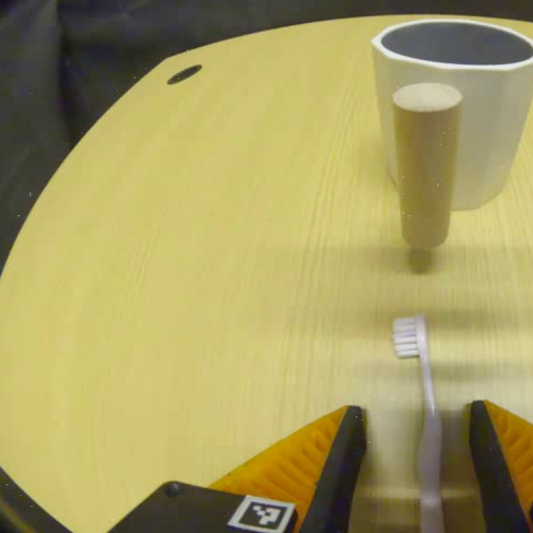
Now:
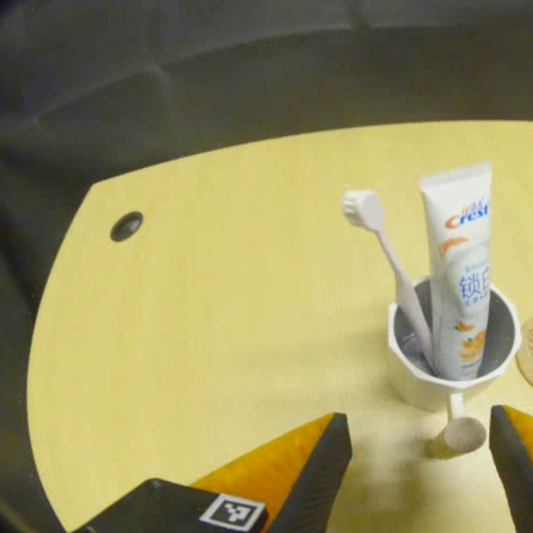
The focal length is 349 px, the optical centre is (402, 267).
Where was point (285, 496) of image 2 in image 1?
on the gripper
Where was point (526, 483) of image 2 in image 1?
on the gripper
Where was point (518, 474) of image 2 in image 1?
on the gripper
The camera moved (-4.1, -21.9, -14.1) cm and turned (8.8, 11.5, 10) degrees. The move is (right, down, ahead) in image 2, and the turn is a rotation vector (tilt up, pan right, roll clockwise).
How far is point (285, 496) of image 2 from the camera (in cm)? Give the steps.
Match in image 1: it moves with the camera, so can't triangulate
Depth ≈ 7.2 cm
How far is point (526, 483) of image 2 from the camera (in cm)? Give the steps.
Match in image 1: it moves with the camera, so can't triangulate
Depth ≈ 7.9 cm
